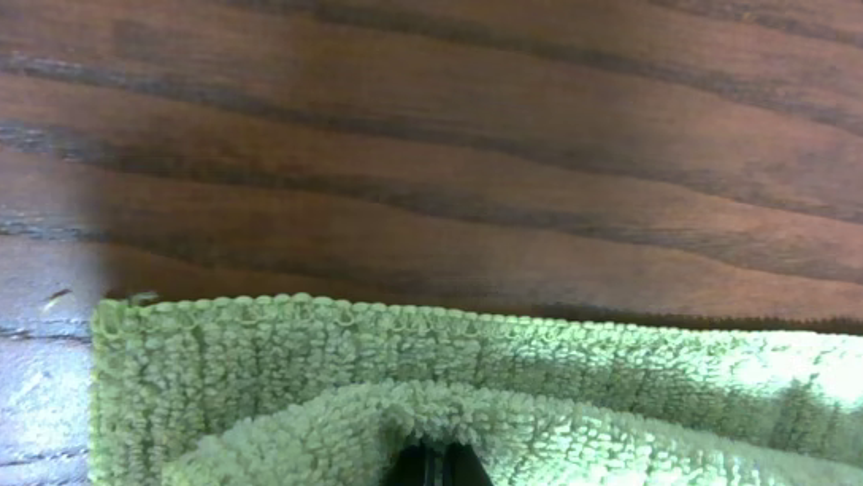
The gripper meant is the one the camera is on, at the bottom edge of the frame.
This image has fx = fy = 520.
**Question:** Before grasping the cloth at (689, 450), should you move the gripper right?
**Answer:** Yes.

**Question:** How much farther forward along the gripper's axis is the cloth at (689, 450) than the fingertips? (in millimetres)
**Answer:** 9 millimetres.

